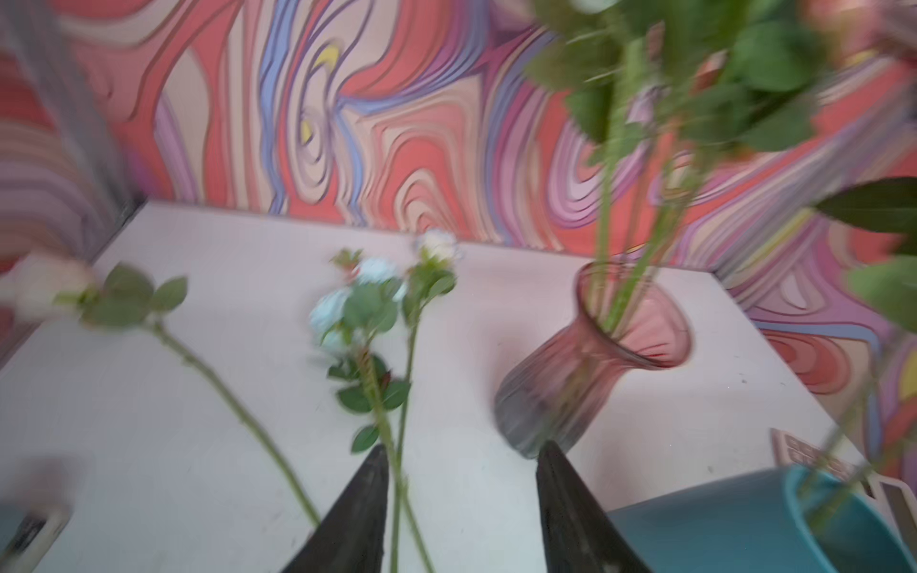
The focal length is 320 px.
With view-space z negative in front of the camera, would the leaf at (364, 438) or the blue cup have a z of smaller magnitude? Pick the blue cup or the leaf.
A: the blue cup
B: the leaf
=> A
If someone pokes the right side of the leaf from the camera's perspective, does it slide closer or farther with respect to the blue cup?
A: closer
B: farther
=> B
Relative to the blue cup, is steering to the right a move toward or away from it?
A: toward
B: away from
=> A
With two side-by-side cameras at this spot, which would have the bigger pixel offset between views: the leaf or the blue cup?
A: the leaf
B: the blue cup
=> B
